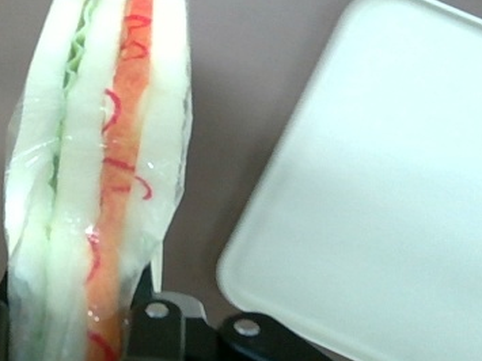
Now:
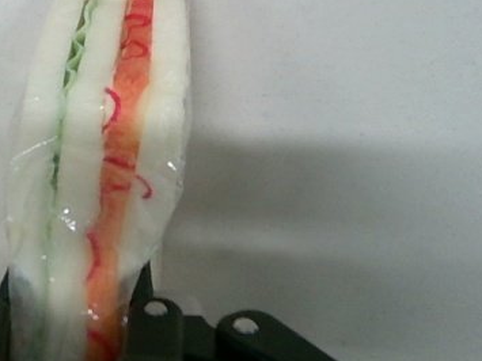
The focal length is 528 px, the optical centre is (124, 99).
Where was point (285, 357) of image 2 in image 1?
on the gripper
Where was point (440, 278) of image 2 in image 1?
out of view
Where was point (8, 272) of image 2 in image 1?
on the gripper
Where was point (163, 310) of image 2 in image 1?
on the gripper
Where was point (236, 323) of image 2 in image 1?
on the gripper
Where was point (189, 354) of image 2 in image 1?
on the gripper
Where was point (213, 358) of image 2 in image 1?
on the gripper
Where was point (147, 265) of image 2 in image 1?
on the gripper
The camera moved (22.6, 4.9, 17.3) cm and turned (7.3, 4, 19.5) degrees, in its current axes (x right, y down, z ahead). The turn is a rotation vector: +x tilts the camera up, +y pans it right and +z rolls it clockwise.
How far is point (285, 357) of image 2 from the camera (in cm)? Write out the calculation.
Same point in image 1: it moves with the camera, so can't triangulate
Depth ≈ 9.9 cm
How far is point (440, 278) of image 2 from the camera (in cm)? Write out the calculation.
Same point in image 1: out of view, so can't triangulate
Depth ≈ 21.4 cm
